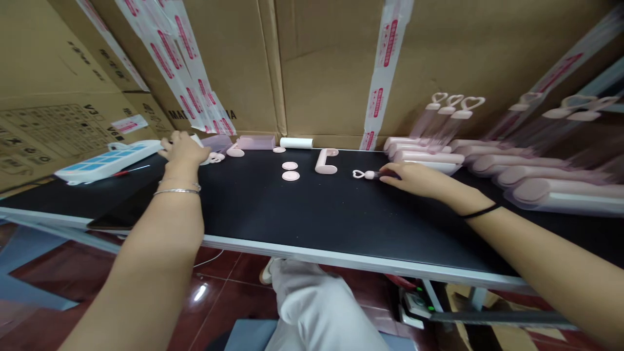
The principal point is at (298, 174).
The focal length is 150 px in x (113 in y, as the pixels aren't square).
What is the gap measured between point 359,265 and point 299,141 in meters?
0.40

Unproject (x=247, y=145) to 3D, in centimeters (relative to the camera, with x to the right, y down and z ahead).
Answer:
(-16.4, -12.2, 49.3)

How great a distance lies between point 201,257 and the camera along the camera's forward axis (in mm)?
966

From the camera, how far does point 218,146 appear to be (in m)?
0.49

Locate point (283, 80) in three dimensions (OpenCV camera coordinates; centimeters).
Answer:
(-3.7, -30.6, 38.2)

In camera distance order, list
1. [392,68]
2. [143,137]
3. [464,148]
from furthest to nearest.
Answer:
1. [143,137]
2. [464,148]
3. [392,68]

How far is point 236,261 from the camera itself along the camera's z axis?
83.3cm

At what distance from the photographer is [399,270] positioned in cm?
17.9

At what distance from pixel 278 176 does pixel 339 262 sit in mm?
233

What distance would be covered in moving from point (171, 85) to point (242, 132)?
0.757ft

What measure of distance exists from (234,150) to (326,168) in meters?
0.27

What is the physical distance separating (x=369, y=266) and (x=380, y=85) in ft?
1.52

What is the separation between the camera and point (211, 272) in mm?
829

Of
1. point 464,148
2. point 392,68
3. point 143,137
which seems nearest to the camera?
point 392,68

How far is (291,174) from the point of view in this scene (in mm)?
346

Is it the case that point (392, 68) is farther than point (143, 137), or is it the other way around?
point (143, 137)

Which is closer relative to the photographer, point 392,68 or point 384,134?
point 392,68

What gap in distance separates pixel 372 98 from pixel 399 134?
5.98 inches

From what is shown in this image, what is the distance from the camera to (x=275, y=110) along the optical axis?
1.422 ft

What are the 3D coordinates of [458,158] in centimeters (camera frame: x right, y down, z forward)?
(33.3, -4.4, 32.3)

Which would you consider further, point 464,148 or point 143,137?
point 143,137

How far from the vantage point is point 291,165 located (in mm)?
382

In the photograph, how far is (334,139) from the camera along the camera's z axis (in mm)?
476
